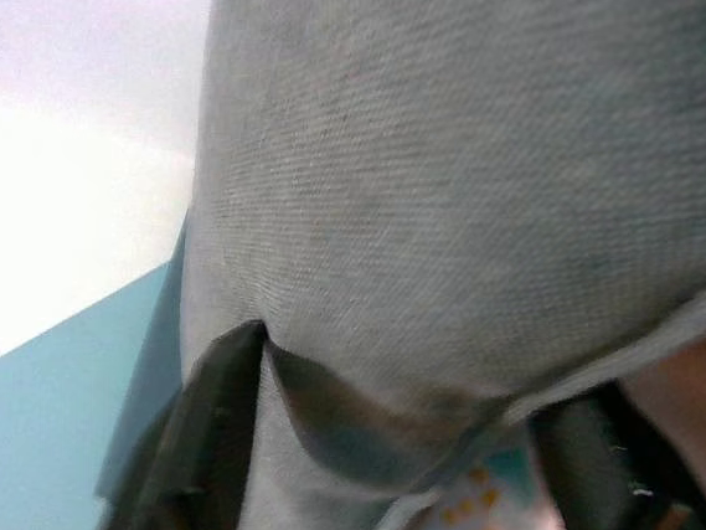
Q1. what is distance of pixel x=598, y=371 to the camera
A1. Roughly 7.1 centimetres.

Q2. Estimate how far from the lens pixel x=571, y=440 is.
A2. I'd say 7.5 centimetres.

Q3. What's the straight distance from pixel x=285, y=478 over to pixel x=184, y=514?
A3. Around 6.1 centimetres.

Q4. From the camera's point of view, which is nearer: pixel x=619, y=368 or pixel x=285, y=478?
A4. Looks like pixel x=619, y=368.

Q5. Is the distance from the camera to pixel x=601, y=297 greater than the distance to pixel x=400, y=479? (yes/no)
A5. No

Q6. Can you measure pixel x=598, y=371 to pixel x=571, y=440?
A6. approx 1.2 centimetres

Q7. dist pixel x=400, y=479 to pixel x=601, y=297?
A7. 6.6 centimetres

